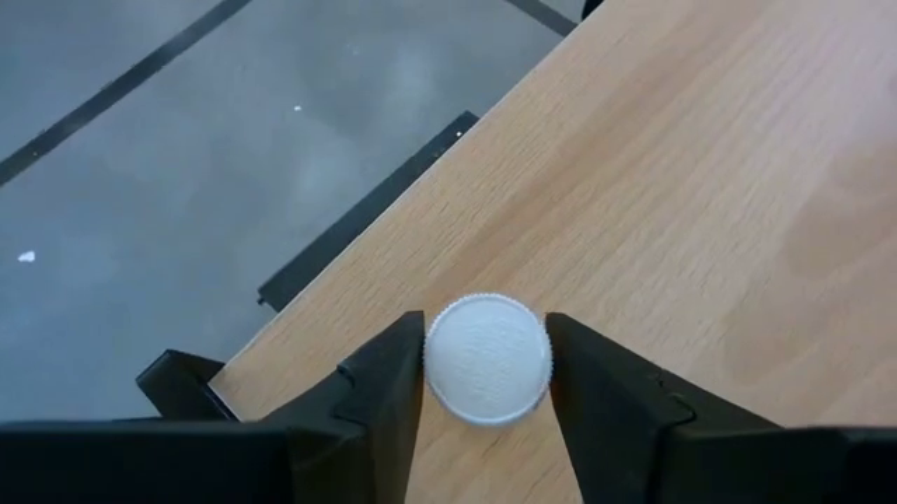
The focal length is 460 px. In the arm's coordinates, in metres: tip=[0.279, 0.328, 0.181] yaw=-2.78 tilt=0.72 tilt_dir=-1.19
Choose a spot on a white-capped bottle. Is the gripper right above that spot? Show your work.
White-capped bottle: at (485, 359)
Spot straight below the gripper: (493, 334)
Error right in the image ~ -0.002 m
Error up in the image ~ -0.009 m
Image right, in the arm's axes = (cos(yaw), sin(yaw)) = (cos(-2.78), sin(-2.78)) = (-0.935, -0.354)
Image up, in the arm's axes = (-sin(yaw), cos(yaw)) = (0.354, -0.935)
Move = error right * image right + error up * image up = -0.002 * (-0.935, -0.354) + (-0.009) * (0.354, -0.935) = (-0.001, 0.009) m
New position = tip + move = (0.279, 0.328) + (-0.001, 0.009) = (0.278, 0.337) m
Length of the move = sqrt((-0.001)**2 + 0.009**2) = 0.009 m
Lined up (within 0.02 m)? 0.009 < 0.02, so yes
